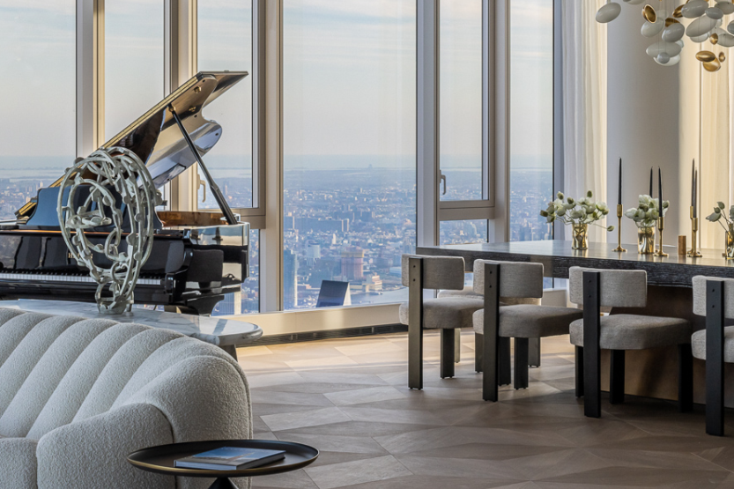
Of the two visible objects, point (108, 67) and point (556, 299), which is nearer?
point (108, 67)

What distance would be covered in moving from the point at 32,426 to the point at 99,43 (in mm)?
5394

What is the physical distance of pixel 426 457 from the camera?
19.7 ft

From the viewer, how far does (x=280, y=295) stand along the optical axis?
1026 cm

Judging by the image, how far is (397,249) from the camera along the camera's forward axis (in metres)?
10.8

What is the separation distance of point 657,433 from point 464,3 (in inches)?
212

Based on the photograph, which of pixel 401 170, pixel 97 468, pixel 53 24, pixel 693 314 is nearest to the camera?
pixel 97 468

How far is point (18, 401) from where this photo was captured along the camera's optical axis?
14.6 feet

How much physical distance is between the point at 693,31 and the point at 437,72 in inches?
162

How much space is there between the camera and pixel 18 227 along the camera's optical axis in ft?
25.9

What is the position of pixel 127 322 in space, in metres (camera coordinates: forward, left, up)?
(5.08, 0.94, -0.30)

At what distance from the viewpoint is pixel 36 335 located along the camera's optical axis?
468 cm

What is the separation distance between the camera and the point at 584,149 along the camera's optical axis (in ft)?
37.2

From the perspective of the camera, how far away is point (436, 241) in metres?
10.9

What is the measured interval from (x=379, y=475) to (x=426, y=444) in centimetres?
66

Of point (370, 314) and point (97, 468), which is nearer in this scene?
point (97, 468)

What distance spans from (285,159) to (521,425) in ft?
13.5

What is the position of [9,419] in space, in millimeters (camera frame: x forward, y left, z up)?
(4442, 1212, -594)

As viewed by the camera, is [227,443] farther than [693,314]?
No

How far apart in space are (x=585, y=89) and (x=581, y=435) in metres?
5.47

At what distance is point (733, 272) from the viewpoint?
6792 mm

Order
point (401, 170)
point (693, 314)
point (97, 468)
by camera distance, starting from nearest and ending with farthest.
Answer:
point (97, 468)
point (693, 314)
point (401, 170)

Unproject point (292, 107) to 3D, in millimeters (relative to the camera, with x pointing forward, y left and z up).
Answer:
(10182, 589, 1101)
